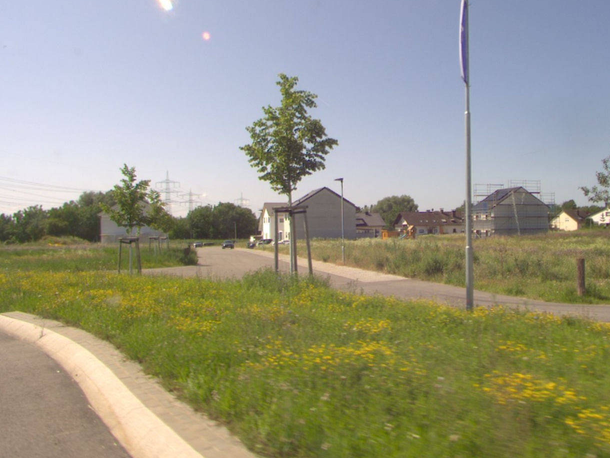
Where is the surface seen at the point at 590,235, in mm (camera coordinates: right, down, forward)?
(36018, 718, 58401)

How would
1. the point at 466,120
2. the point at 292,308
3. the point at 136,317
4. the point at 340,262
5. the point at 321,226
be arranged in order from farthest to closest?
the point at 321,226 → the point at 340,262 → the point at 466,120 → the point at 292,308 → the point at 136,317

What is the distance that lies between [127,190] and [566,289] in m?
15.0

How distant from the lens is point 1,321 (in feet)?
28.4

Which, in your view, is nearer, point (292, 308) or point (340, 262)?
point (292, 308)

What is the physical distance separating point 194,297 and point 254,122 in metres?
3.76

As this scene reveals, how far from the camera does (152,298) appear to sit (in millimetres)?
7946

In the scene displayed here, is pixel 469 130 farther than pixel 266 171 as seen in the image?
No

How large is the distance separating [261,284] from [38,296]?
3.98 m

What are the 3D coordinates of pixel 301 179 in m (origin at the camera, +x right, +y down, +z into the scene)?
(-0.05, -1.03, 10.60)

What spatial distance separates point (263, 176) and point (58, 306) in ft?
14.1

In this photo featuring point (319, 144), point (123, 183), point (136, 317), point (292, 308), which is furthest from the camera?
point (123, 183)

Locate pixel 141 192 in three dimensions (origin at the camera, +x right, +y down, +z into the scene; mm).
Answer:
(-5800, -1254, 18405)

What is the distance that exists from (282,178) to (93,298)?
4.03 meters

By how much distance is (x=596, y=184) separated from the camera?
13790 mm

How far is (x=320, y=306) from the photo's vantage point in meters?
7.85

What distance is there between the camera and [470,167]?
30.0 ft

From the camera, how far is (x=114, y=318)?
708cm

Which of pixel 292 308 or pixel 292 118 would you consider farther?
pixel 292 118

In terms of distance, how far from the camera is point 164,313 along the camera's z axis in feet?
23.8

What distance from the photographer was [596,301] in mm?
11824

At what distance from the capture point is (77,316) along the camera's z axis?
7935 millimetres

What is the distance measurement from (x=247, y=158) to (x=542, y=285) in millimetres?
8959
